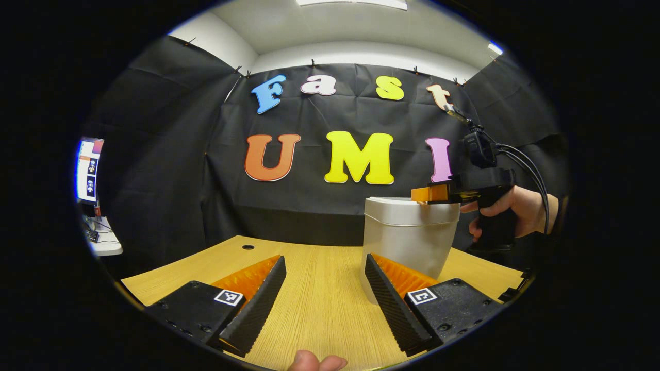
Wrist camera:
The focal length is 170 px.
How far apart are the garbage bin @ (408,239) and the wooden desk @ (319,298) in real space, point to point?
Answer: Approximately 268 mm.
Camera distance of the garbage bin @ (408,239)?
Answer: Approximately 259 mm.
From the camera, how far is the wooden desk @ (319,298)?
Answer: Approximately 320 mm.
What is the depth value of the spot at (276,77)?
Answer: Approximately 850 mm.
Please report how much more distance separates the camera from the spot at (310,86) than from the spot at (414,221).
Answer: Approximately 586 mm.
